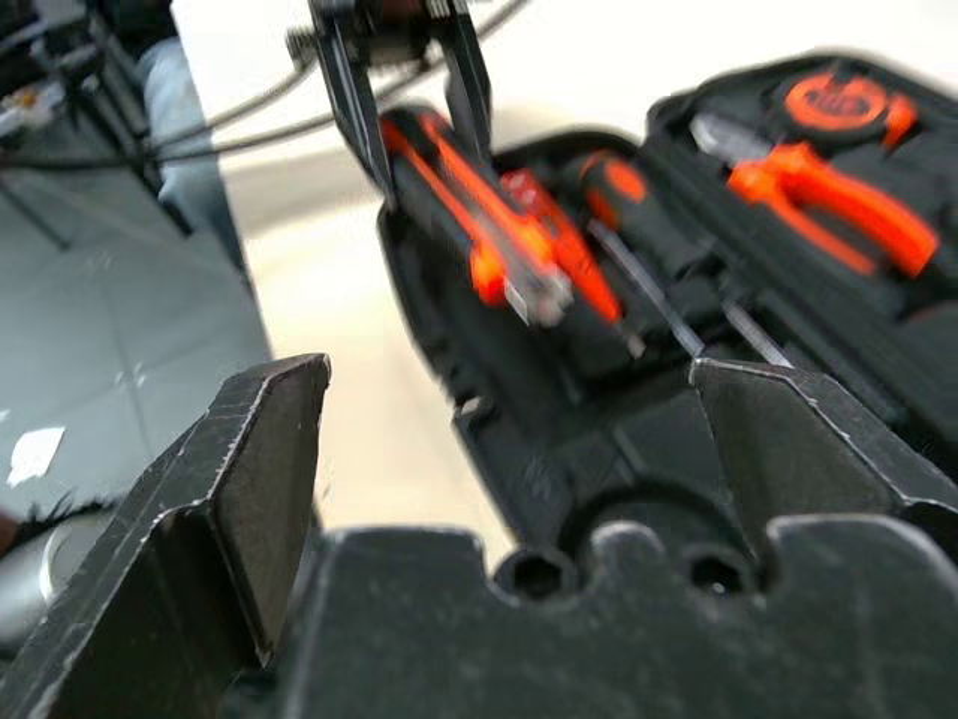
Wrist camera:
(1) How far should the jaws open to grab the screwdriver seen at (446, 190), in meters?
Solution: Maybe 0.028 m.
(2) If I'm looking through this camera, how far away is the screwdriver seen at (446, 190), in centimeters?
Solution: The depth is 22.8 cm.
